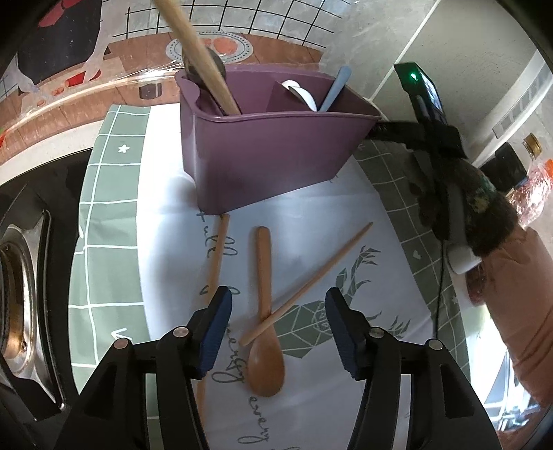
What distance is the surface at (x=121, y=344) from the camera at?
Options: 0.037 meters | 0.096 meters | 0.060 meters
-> 0.060 meters
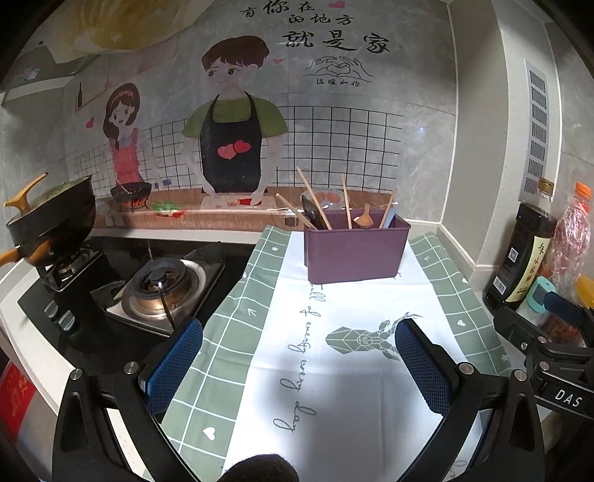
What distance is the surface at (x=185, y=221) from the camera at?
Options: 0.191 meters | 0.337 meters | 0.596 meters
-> 0.596 meters
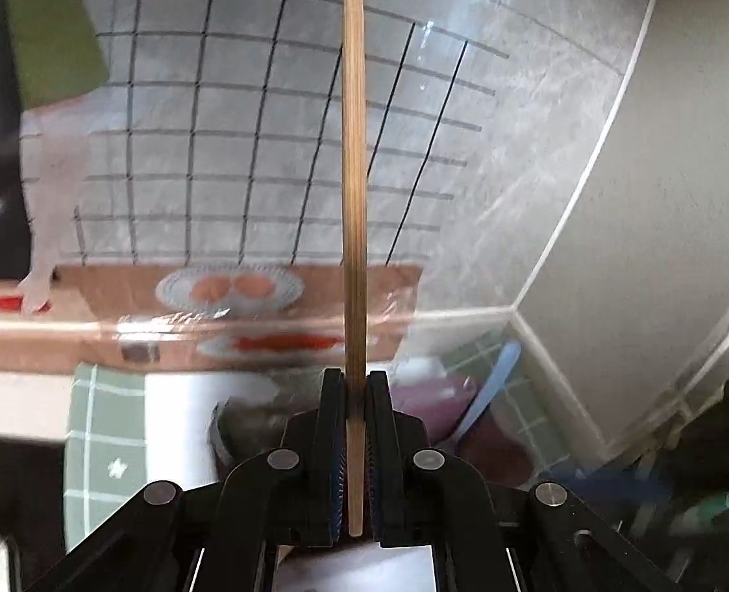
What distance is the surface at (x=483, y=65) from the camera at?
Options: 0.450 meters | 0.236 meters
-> 0.236 meters
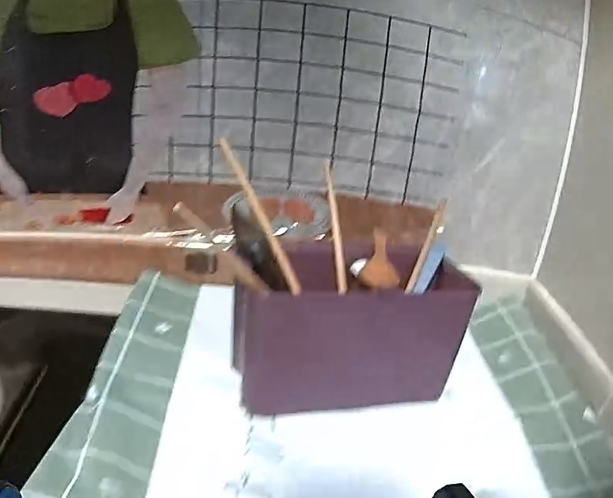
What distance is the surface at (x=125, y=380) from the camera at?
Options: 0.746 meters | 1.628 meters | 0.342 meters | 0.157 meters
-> 0.342 meters
